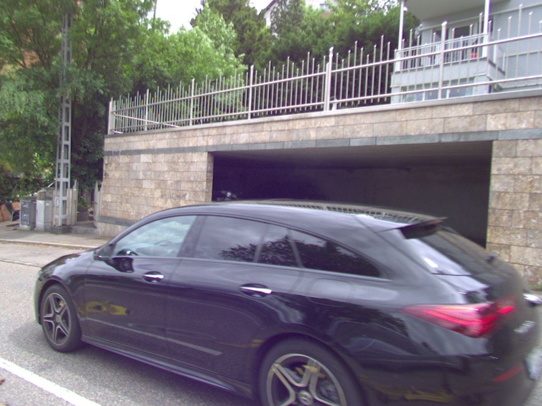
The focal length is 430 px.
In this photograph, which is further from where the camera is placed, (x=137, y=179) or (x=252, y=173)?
(x=252, y=173)

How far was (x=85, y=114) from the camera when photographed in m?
15.3

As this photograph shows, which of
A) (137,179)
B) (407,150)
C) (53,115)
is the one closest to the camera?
(407,150)

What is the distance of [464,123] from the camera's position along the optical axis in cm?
727

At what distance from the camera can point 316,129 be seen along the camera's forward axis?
8.90 metres

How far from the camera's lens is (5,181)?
64.1ft

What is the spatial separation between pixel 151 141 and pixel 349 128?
6.37 metres

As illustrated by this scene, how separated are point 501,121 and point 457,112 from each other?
64 cm

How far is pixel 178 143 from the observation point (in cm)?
1160

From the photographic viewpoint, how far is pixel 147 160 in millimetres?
12533

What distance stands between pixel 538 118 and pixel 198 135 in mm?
7235

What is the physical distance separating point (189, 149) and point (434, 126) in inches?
244

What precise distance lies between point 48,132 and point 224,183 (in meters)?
5.97

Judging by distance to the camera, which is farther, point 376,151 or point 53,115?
point 53,115

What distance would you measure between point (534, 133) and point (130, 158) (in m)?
10.4

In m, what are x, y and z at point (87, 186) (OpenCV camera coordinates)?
(-7.51, -0.68, 16.76)

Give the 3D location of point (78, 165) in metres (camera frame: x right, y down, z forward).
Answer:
(-7.66, -1.44, 16.26)

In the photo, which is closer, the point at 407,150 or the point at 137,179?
the point at 407,150

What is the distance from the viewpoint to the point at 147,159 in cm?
1254

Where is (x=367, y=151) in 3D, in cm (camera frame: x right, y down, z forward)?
(209, -112, 985)

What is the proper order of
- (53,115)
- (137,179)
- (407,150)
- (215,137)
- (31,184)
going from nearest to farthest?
1. (407,150)
2. (215,137)
3. (137,179)
4. (53,115)
5. (31,184)

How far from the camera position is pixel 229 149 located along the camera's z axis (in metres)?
10.4

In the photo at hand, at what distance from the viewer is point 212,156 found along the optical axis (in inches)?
433
